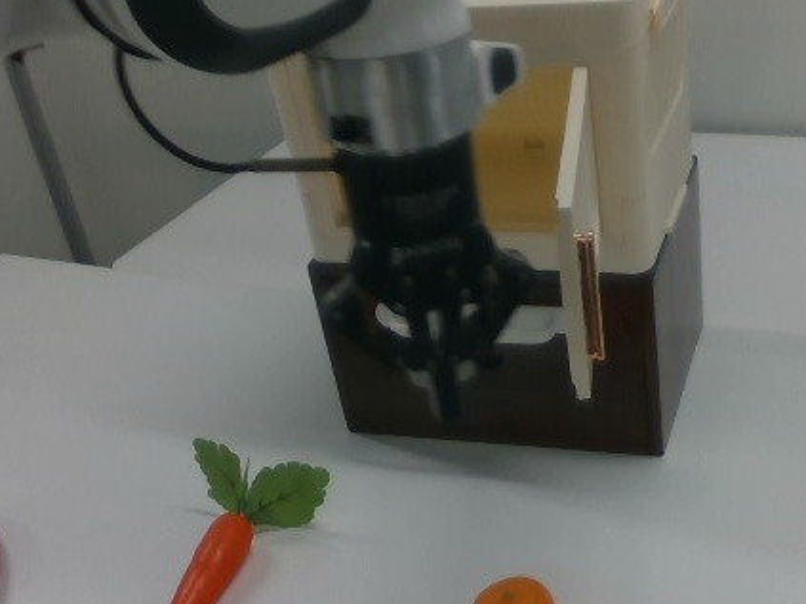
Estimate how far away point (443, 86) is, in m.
0.582
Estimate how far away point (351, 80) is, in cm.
57.4
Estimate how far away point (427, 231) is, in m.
0.617
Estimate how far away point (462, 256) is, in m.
0.656
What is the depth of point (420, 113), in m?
0.581
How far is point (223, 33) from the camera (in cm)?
50.5
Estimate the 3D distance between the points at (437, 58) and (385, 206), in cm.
8.3
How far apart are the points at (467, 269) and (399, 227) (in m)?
0.061
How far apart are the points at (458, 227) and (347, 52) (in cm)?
11.1
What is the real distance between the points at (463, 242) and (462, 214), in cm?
3.2
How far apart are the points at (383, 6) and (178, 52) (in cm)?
10.2
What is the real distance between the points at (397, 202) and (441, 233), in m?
0.029
